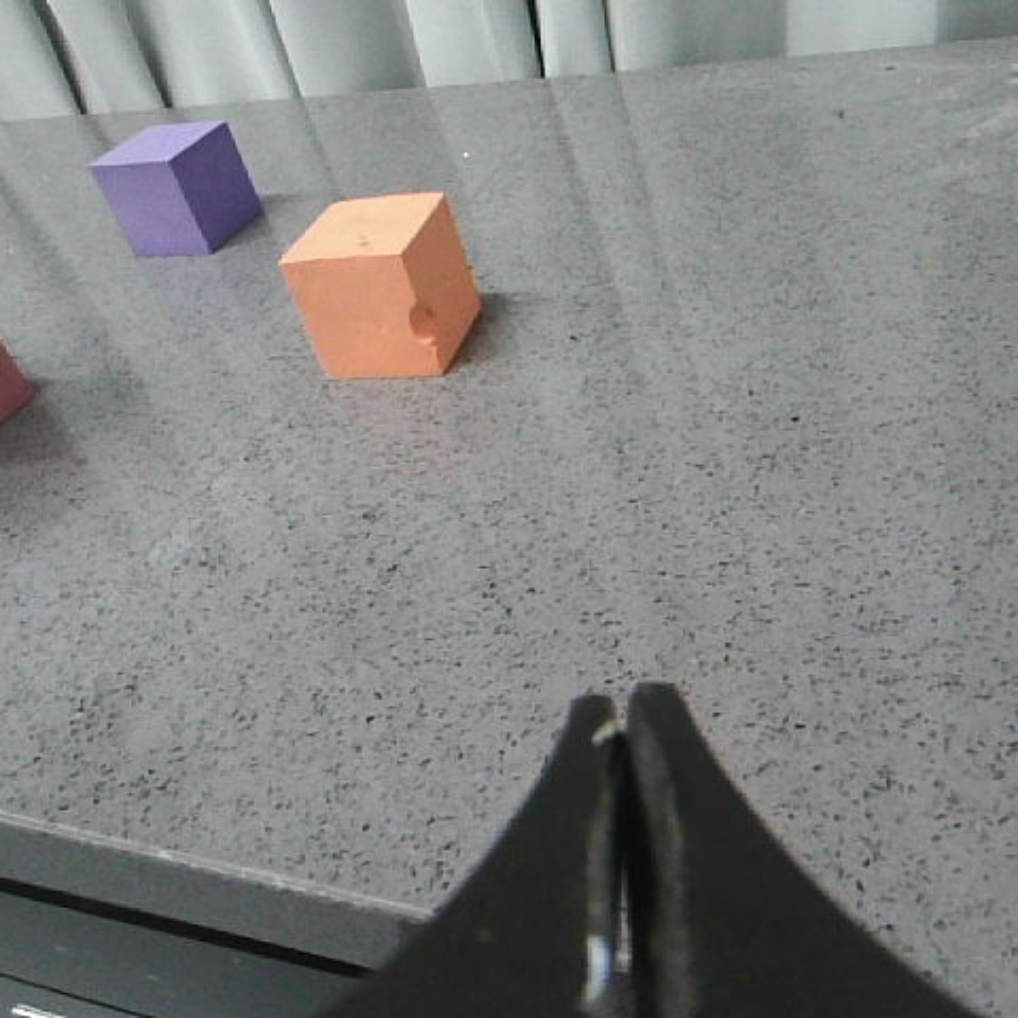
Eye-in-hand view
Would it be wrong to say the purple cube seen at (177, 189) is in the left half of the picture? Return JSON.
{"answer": "no"}
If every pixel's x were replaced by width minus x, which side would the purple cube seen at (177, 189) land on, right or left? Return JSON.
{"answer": "right"}
